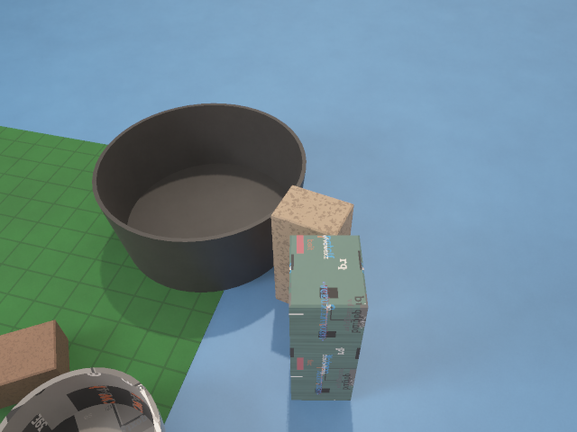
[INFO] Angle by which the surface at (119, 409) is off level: 0°
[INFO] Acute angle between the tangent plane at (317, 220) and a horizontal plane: 0°
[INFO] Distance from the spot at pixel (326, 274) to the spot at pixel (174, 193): 0.19 meters
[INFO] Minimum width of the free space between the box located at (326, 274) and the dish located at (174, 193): 0.04 meters
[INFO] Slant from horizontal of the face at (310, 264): 0°
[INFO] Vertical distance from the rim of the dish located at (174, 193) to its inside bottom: 0.05 meters
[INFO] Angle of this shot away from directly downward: 44°
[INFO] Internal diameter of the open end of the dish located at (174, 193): 0.13 meters
